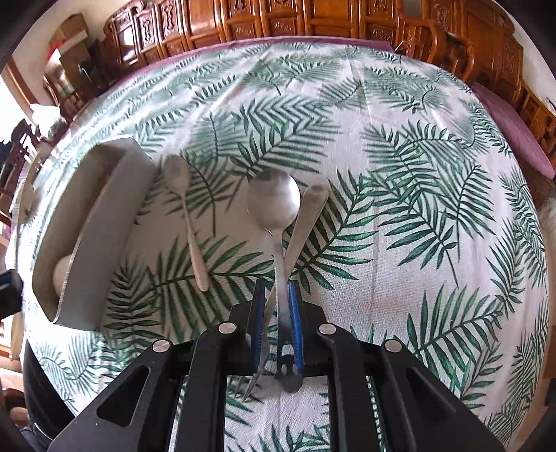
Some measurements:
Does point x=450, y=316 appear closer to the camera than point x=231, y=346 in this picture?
No.
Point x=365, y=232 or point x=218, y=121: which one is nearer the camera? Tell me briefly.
Point x=365, y=232 sits closer.
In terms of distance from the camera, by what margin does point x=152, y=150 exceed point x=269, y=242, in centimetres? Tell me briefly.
7.6 cm more distance.
